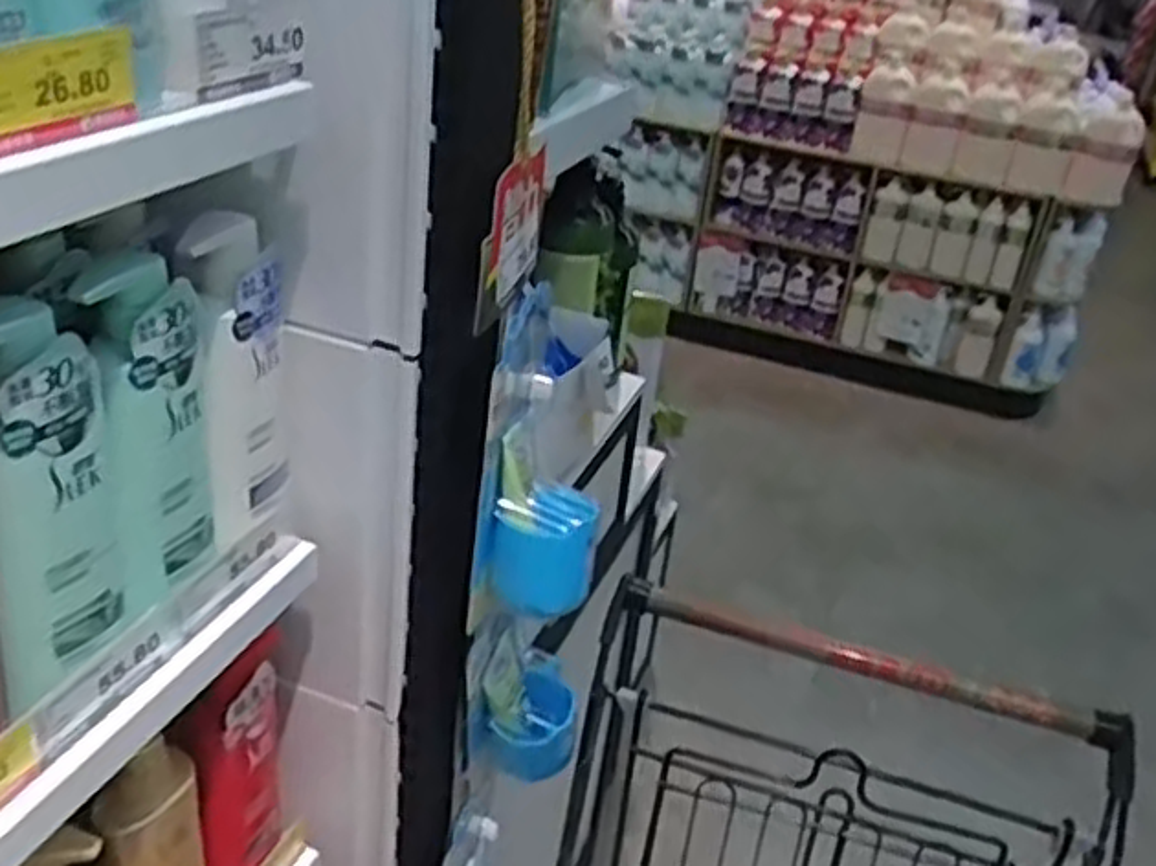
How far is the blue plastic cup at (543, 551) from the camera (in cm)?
77.0
